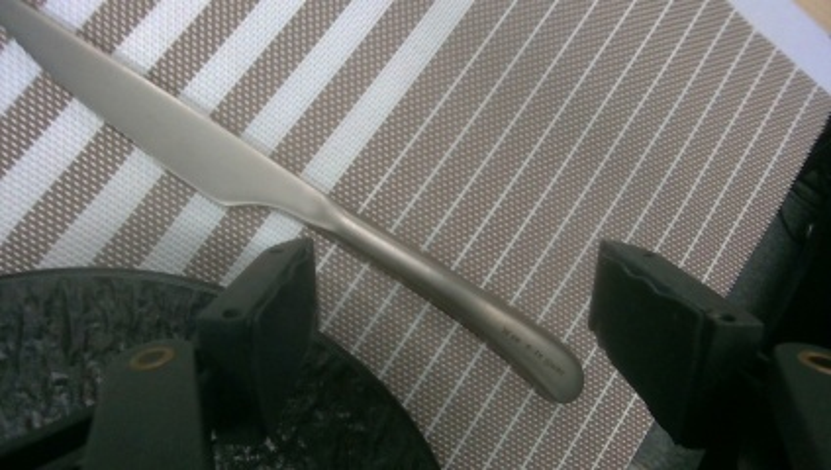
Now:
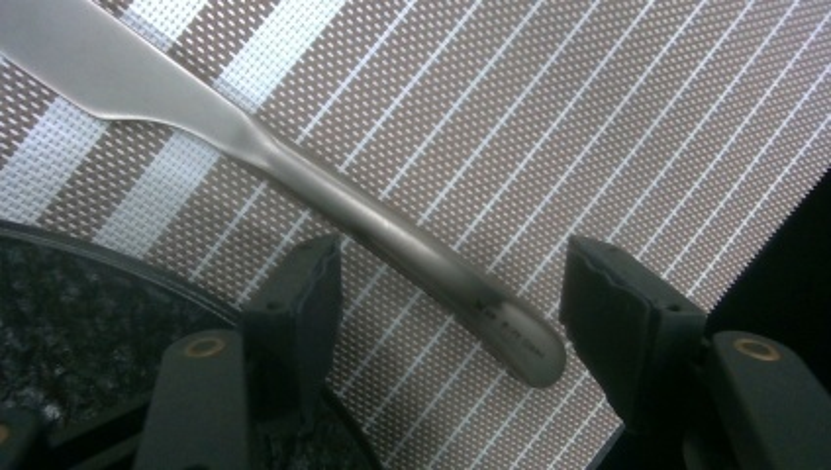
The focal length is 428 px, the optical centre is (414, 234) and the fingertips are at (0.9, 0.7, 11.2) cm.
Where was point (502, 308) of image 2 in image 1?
[525, 333]
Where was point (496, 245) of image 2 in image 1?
[517, 280]
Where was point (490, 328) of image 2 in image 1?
[517, 350]
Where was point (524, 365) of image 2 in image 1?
[548, 383]
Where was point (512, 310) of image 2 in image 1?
[533, 335]
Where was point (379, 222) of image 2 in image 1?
[421, 268]
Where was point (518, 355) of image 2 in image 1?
[542, 374]
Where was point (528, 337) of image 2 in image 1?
[548, 357]
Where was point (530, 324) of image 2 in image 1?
[550, 346]
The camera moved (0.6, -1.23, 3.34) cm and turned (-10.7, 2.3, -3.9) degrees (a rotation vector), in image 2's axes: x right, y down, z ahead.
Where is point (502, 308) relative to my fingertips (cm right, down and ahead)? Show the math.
Same point in image 1: (525, 333)
Lens distortion: small
Without the rotation = (525, 333) rotated by (10.7, -2.3, 3.9) degrees = (500, 257)
Shift in y = 257 - 308 = -51 px
Pixels from centre = 257 - 234 = 23 px
Depth = (focal length × move down - pixels from centre × move ahead) / shift = (428 × (-1.23) - 23 × 3.34) / (-51) = (-526.44 - 76.82) / (-51) = -603.26 / (-51) = 11.8 cm
Right of the camera = (x - centre x) × depth / focal length = (502 - 414) × 11.8 / 428 = 2.4 cm
Down from the camera = (y - centre y) × depth / focal length = (308 - 234) × 11.8 / 428 = 2.0 cm
From the fingertips = (right, down, depth) - fingertips = (2.4, 2.0, 11.8) - (0.9, 0.7, 11.2) = (1.5, 1.3, 0.6) cm
Would closing now pinch that exact spot? maybe
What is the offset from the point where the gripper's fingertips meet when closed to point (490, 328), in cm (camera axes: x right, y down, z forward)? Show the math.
Same point in image 1: (517, 350)
Lens distortion: small
Without the rotation = (517, 350) rotated by (10.7, -2.3, 3.9) degrees = (491, 273)
Shift in y = 273 - 328 = -55 px
Pixels from centre = 273 - 234 = 39 px
Depth = (focal length × move down - pixels from centre × move ahead) / shift = (428 × (-1.23) - 39 × 3.34) / (-55) = (-526.44 - 130.26) / (-55) = -656.7 / (-55) = 11.9 cm
Right of the camera = (x - centre x) × depth / focal length = (490 - 414) × 11.9 / 428 = 2.1 cm
Down from the camera = (y - centre y) × depth / focal length = (328 - 234) × 11.9 / 428 = 2.6 cm
From the fingertips = (right, down, depth) - fingertips = (2.1, 2.6, 11.9) - (0.9, 0.7, 11.2) = (1.2, 1.9, 0.7) cm
Would closing now pinch that exact spot? no
